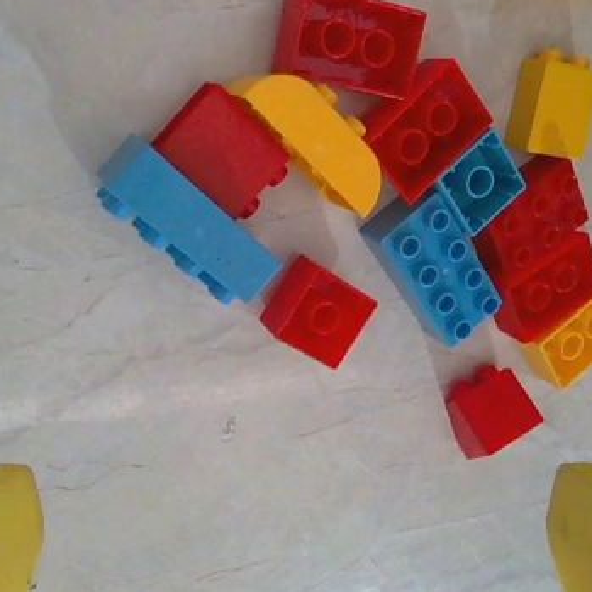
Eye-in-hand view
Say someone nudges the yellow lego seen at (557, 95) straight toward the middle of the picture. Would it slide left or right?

Left.

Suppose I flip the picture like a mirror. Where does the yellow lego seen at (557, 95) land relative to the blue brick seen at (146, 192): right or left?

Left.

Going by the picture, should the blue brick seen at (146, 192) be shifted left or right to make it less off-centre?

Right.

